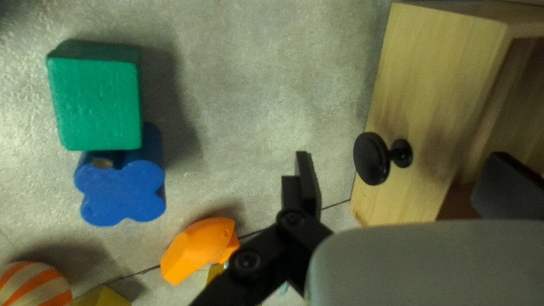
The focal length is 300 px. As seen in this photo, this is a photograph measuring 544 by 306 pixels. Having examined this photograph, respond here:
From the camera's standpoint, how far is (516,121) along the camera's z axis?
0.250m

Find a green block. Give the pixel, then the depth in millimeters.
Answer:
(97, 102), 124 millimeters

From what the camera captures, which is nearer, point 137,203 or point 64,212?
point 137,203

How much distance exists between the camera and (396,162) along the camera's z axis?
18.0cm

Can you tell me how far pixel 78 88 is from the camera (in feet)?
0.391

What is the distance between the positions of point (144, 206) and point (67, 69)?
0.068 meters

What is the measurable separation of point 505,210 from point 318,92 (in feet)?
0.374

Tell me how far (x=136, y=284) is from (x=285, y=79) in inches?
7.30

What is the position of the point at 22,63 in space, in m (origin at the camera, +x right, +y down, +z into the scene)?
(-0.112, -0.040, 0.136)

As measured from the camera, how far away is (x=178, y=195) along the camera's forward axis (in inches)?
7.81

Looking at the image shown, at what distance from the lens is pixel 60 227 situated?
18.3 cm

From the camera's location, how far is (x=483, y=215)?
0.149 meters

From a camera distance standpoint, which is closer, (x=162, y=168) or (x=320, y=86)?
(x=162, y=168)

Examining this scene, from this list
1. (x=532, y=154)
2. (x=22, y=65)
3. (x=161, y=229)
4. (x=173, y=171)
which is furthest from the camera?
(x=532, y=154)

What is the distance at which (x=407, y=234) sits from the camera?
0.079 m

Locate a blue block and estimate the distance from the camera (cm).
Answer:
(122, 189), 13.9 cm

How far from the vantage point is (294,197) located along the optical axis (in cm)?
12.3

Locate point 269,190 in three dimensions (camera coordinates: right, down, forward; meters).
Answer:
(-0.002, 0.027, 0.222)

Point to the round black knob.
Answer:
(371, 158)

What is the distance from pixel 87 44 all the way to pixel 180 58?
4.1cm
